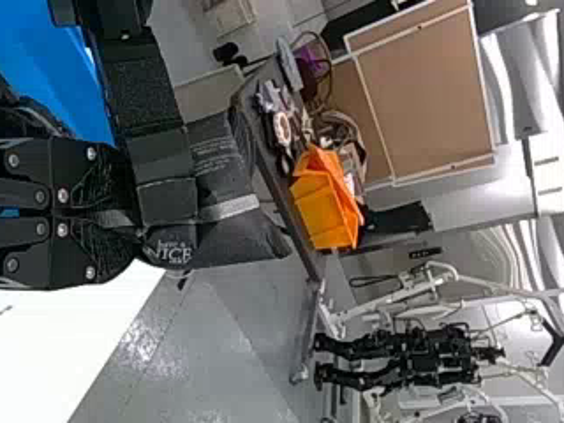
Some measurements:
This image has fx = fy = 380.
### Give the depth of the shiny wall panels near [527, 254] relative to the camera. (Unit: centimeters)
Around 470.4 centimeters.

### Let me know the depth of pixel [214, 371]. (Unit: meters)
Around 1.997 meters.

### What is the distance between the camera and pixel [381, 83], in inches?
Around 132.2 inches.

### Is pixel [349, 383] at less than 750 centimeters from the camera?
Yes.

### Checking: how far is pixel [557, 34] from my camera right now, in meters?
Around 3.619 meters.

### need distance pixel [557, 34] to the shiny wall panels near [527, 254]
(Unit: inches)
Around 95.4 inches.

